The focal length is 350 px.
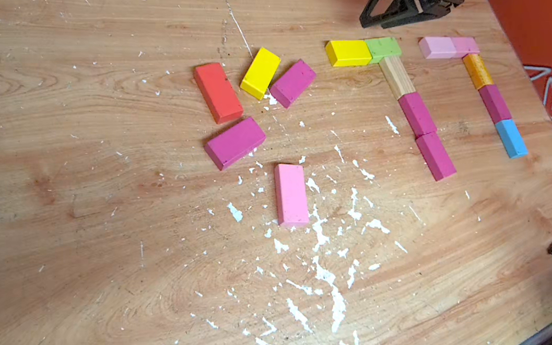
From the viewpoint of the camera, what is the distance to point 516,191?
0.519 m

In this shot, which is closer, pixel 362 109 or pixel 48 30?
pixel 48 30

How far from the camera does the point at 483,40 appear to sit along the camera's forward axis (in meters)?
0.637

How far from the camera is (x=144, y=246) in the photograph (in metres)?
0.305

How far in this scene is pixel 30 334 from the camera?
0.255 meters

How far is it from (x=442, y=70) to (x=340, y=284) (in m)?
0.382

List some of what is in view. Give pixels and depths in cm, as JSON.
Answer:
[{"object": "green block", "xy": [383, 48], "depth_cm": 50.3}, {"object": "yellow block", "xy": [347, 53], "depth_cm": 46.8}, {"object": "light pink block", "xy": [292, 194], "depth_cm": 36.3}, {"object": "bare-wood block", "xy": [398, 75], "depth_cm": 50.0}]

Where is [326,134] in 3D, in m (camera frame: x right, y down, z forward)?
(0.061, -0.042, 0.424)

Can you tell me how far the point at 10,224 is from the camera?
0.275 metres

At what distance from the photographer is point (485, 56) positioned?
2.034 feet

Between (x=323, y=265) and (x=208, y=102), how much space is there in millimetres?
202

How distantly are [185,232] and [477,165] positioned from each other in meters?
0.423

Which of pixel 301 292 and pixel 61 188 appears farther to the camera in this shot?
pixel 301 292

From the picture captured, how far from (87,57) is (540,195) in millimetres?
636

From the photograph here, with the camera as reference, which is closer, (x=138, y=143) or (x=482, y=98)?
(x=138, y=143)

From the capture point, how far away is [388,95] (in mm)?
492

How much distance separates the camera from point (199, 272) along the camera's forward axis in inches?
12.33

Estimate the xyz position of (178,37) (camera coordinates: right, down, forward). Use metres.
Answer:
(-0.109, -0.141, 0.397)
